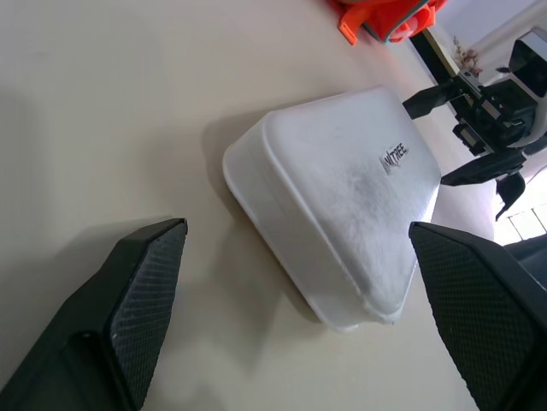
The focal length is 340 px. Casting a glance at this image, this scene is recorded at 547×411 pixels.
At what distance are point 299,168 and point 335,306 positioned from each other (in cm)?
4.8

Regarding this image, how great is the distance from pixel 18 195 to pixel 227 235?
60 mm

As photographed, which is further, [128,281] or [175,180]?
[175,180]

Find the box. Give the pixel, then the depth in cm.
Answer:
(342, 215), 11.2 cm

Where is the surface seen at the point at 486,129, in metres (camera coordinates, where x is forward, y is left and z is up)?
(0.263, -0.168, 0.061)

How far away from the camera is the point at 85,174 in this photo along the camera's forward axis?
9.4 cm

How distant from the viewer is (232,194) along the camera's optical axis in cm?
12.8

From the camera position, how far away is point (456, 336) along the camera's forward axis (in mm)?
77

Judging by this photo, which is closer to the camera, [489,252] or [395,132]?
[489,252]

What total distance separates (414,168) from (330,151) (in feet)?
0.296

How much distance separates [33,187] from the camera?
8.3 cm

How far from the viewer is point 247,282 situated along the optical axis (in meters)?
0.115

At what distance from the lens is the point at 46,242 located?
8.1cm

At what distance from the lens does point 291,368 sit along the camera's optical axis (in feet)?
0.370

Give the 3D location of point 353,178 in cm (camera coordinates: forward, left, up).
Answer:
(13.0, -3.1, 1.1)

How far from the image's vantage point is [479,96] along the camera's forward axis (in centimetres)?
26.4

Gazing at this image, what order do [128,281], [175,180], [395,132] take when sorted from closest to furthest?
[128,281] → [175,180] → [395,132]
